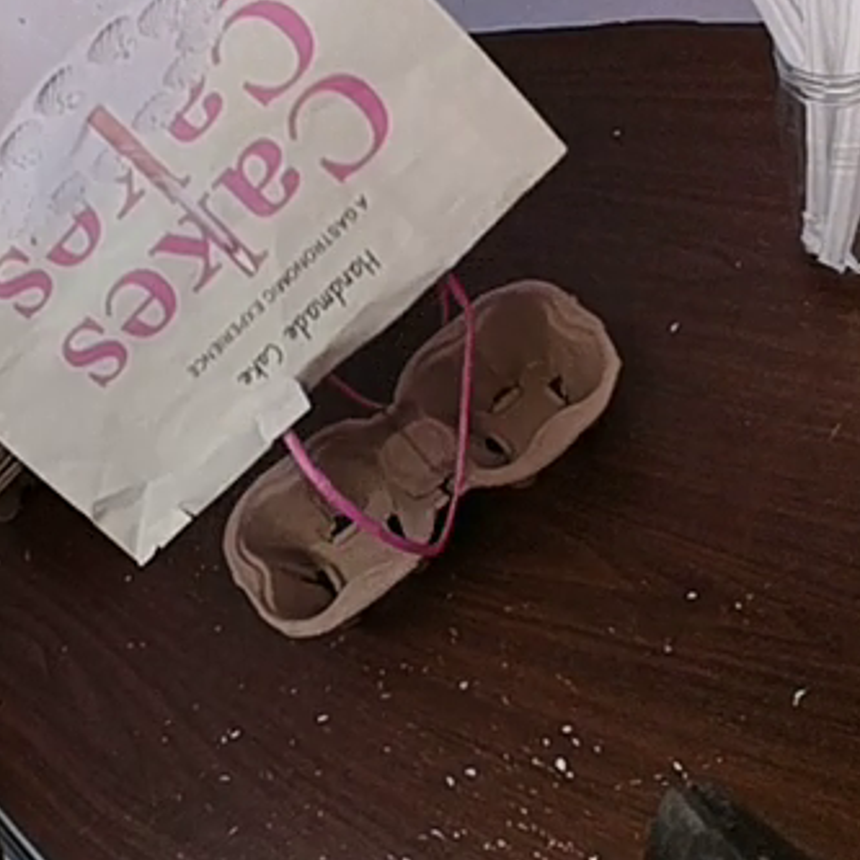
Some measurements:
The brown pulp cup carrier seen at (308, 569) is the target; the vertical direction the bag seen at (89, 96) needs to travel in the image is down.
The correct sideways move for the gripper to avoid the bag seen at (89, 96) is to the right.
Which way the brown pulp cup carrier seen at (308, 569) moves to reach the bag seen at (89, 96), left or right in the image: left.
